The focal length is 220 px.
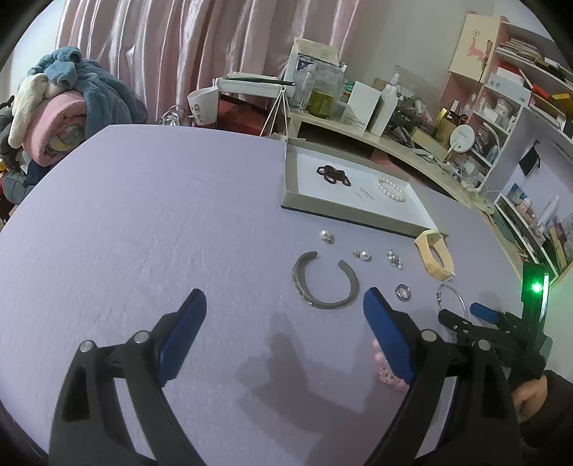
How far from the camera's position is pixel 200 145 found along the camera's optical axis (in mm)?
355

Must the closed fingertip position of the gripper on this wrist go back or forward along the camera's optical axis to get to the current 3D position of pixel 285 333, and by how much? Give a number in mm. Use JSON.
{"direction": "forward", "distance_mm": 41}

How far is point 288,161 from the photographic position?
0.374 m

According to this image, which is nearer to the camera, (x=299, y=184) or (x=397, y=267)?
(x=397, y=267)

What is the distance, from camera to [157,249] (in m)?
0.193

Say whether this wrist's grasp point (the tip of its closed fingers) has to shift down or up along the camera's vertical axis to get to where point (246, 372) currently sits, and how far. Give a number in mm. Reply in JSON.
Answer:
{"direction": "down", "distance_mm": 69}

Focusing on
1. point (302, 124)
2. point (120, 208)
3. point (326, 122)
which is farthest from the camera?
point (302, 124)

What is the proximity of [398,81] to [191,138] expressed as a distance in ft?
3.579

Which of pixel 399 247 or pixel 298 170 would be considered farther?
pixel 298 170

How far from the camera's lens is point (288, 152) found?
1.301ft

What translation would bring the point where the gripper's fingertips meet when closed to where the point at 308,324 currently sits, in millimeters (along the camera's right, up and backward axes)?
(20, -44, -51)

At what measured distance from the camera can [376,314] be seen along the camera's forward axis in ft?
0.314

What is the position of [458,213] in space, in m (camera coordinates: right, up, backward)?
(0.490, 0.059, -0.479)

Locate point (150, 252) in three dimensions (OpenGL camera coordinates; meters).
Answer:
(-0.133, -0.018, -0.188)

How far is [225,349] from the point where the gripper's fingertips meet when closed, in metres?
0.074

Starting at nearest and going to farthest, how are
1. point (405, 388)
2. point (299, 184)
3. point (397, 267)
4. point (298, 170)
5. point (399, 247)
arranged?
point (405, 388) < point (397, 267) < point (399, 247) < point (299, 184) < point (298, 170)

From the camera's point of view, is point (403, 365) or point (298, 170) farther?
point (298, 170)

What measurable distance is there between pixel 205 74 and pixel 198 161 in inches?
31.10

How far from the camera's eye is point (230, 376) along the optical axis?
0.135m

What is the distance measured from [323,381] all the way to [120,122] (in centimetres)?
108.6

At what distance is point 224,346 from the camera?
0.151 metres

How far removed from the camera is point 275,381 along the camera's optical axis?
0.459 feet

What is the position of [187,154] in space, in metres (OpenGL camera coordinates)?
(-0.164, 0.134, -0.325)

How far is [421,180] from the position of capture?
0.744 metres

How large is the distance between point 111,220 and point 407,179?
55.1cm

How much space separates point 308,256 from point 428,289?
6.98 inches

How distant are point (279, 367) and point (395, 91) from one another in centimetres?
115.4
